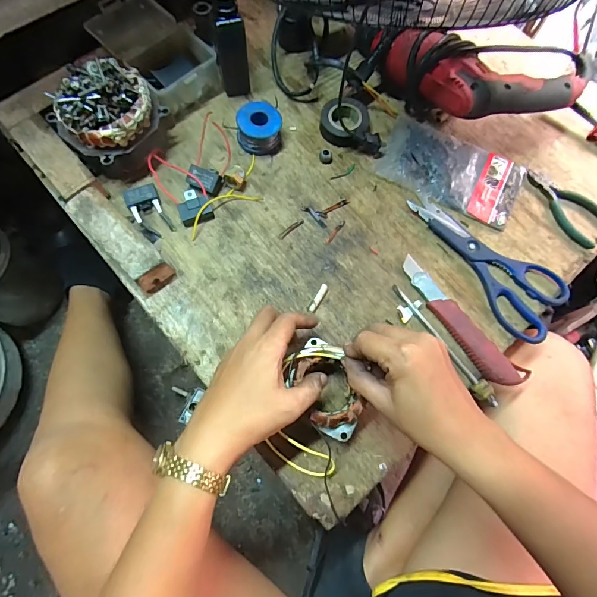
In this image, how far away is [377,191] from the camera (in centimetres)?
46.3

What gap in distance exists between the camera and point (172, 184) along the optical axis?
0.458 m

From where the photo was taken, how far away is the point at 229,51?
1.479ft

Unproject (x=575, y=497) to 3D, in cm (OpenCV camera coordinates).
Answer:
(19.7, 14.1, 27.3)

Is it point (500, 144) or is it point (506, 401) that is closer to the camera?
point (506, 401)

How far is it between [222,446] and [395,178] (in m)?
0.356

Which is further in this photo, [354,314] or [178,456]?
[354,314]

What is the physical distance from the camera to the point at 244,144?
0.474 meters

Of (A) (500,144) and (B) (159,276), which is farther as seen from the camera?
(A) (500,144)

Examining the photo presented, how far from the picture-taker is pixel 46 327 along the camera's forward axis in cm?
74.5

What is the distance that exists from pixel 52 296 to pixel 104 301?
0.184 m

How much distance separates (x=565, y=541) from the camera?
0.846ft

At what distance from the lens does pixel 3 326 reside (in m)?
0.674

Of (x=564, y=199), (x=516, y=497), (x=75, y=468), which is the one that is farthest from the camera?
(x=564, y=199)

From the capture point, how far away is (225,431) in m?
0.286

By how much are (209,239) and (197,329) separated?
0.106 meters

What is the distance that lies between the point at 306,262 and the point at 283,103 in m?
0.227

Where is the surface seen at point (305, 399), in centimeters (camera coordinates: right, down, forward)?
(0.6, 8.2, 31.2)

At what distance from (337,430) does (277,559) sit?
0.413 metres

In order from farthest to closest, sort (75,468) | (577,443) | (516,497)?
(577,443) → (75,468) → (516,497)

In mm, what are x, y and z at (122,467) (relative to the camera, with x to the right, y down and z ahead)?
(-176, 169, 384)

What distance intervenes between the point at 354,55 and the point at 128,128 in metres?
0.325

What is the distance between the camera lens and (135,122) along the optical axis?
0.406 m
